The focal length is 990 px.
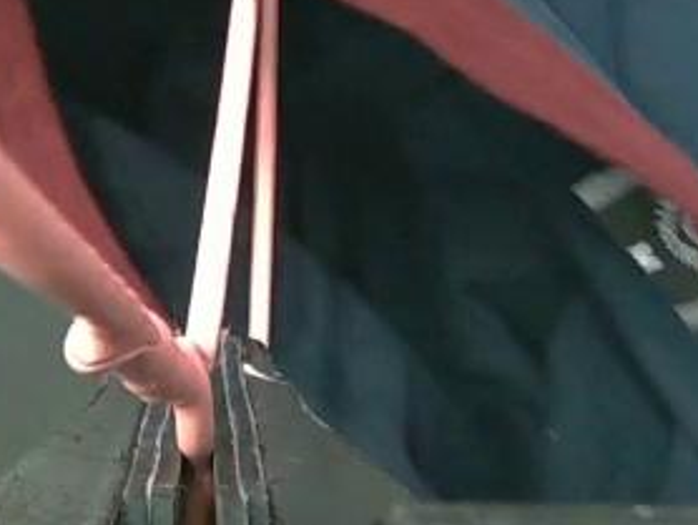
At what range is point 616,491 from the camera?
0.24 meters

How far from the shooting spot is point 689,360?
0.23 metres

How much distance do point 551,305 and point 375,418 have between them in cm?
5.0

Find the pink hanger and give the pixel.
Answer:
(224, 149)

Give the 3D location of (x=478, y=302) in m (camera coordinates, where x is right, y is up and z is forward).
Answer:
(0.031, -0.010, 0.250)

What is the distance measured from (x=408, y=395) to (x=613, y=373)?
49mm

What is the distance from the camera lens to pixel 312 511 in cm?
8.2

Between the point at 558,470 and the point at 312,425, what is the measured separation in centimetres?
15.1

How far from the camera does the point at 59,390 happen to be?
1.230 ft

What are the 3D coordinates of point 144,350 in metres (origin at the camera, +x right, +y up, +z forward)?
(-0.019, -0.008, 0.092)

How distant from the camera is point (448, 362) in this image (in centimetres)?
25.2

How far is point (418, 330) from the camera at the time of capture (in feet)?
0.84

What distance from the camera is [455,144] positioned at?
244 millimetres

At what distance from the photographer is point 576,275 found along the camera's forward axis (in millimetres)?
243

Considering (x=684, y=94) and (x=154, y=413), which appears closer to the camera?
(x=154, y=413)

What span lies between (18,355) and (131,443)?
0.31 metres
